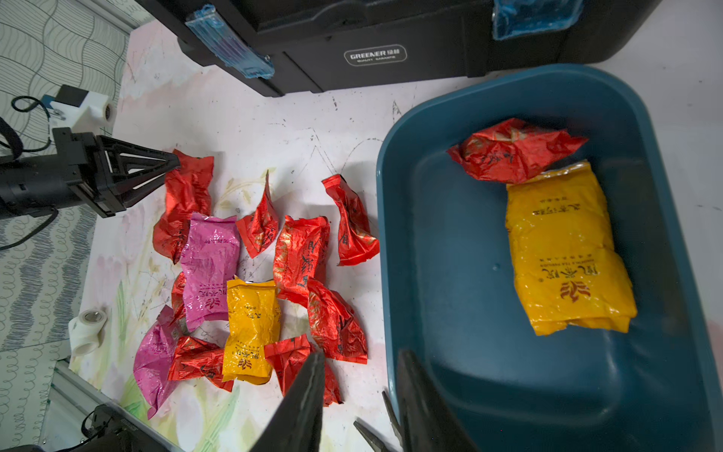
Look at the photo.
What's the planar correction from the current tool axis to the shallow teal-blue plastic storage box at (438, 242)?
right: 76 mm, down: 37 mm
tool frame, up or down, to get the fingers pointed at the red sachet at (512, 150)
up
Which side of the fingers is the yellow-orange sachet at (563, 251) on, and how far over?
right: 141 mm
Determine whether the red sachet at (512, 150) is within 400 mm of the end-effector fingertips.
yes
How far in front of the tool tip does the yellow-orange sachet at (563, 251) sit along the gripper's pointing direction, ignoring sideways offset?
87 mm
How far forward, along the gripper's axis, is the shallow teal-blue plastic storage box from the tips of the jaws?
147 mm
